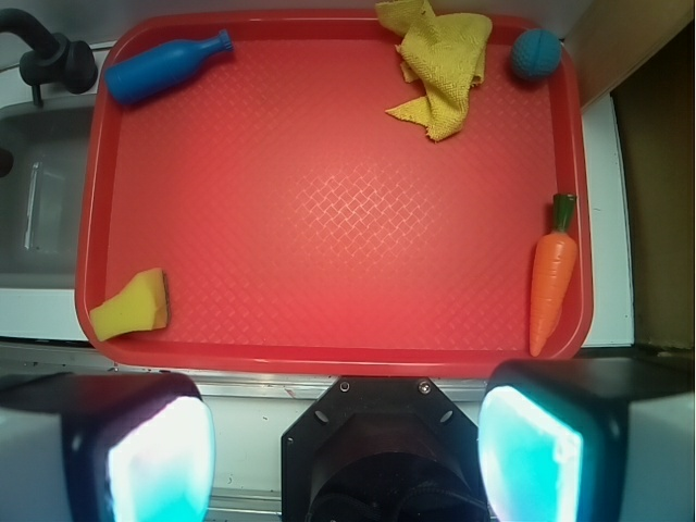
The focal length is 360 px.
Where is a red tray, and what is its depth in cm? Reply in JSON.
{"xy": [327, 359], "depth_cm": 27.1}
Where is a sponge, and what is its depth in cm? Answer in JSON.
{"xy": [134, 307], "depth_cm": 27.0}
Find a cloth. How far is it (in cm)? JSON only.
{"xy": [440, 65], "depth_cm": 27.2}
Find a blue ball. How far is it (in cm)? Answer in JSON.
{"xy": [535, 52], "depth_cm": 26.7}
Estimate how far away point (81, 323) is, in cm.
28.0
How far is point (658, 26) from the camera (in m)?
0.189
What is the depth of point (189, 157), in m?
0.305
